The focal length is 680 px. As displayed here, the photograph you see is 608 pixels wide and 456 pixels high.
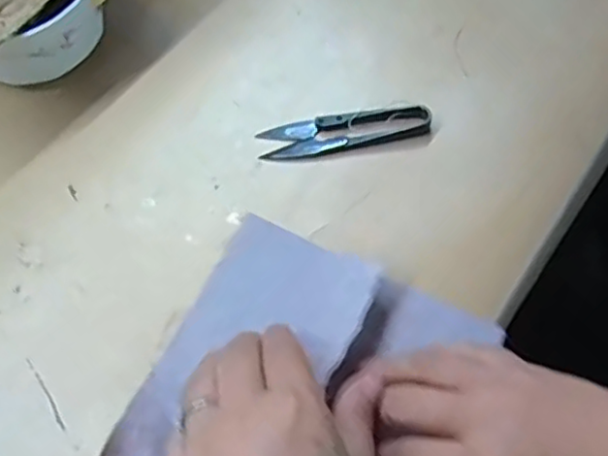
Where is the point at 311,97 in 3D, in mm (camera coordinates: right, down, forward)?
(5, -78, 406)

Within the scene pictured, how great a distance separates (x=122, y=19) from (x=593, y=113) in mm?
297

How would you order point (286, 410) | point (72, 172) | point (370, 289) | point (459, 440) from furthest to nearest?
point (72, 172) → point (370, 289) → point (459, 440) → point (286, 410)

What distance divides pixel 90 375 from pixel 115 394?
1.6 centimetres

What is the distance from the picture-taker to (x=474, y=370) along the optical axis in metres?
0.300

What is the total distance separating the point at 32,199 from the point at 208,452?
0.196 m

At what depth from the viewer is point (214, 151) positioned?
39.0 centimetres

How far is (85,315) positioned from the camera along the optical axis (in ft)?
1.142

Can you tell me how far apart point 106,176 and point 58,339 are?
0.312ft

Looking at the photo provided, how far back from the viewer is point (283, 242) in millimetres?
368

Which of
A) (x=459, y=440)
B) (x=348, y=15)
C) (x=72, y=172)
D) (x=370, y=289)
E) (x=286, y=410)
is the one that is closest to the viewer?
(x=286, y=410)

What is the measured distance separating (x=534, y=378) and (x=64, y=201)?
0.259 m

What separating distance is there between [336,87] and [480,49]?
0.093 meters

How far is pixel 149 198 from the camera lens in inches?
14.89

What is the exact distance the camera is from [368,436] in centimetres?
27.5

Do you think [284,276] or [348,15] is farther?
[348,15]

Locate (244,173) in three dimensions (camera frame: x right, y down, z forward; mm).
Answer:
(-34, -31, 385)

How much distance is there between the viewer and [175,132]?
0.394 meters

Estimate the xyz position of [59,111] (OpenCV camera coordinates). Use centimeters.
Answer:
(-14.4, -6.9, 40.1)

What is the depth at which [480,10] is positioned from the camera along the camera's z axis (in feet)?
1.424

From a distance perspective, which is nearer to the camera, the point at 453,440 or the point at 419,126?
the point at 453,440

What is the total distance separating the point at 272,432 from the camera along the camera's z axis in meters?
0.244

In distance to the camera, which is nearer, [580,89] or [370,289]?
[370,289]
